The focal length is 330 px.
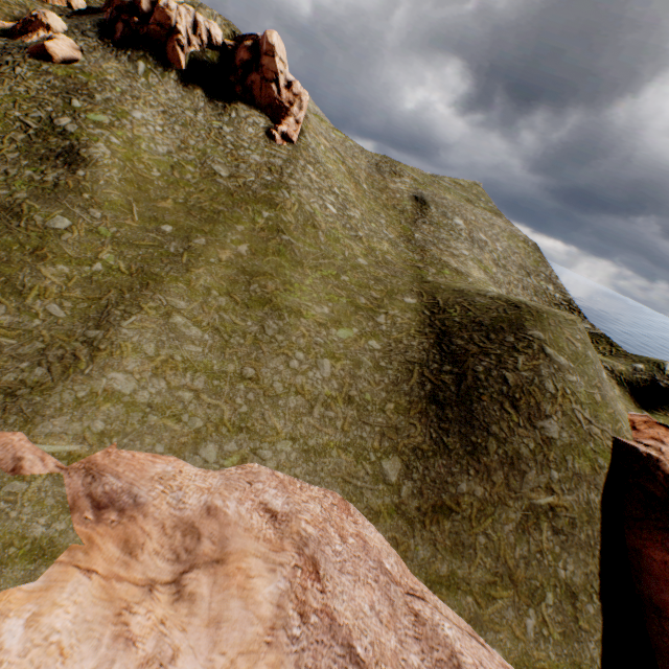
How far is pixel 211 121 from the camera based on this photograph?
37.4 meters

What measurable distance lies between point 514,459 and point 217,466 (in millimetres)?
17190

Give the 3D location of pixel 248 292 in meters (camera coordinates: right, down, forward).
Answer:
(-6.26, -3.08, 24.30)

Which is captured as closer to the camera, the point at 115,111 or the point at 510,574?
the point at 510,574

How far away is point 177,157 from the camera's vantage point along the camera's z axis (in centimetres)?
3206

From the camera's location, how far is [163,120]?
33.9m

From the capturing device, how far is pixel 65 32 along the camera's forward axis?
35.4m

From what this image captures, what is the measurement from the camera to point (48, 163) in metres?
25.5

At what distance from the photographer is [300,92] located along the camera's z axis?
139 ft

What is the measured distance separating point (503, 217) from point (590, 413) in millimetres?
57997

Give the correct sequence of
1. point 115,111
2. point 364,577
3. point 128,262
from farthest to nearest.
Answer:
point 115,111 → point 128,262 → point 364,577

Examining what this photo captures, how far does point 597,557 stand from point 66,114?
51.1 meters

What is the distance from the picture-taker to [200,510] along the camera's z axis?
47.3 feet

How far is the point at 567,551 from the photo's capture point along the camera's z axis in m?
18.9

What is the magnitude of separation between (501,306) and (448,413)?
37.1 ft

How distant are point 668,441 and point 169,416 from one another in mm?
33482

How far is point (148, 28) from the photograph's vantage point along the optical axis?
36.1m

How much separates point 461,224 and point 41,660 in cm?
5620

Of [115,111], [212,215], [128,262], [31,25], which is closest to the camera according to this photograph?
[128,262]

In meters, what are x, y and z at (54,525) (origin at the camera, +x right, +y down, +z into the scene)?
(-10.71, 7.31, 12.81)

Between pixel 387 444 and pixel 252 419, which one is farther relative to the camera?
pixel 387 444

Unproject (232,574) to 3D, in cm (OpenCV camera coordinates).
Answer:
(-403, 947, 1321)

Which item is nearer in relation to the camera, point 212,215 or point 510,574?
point 510,574
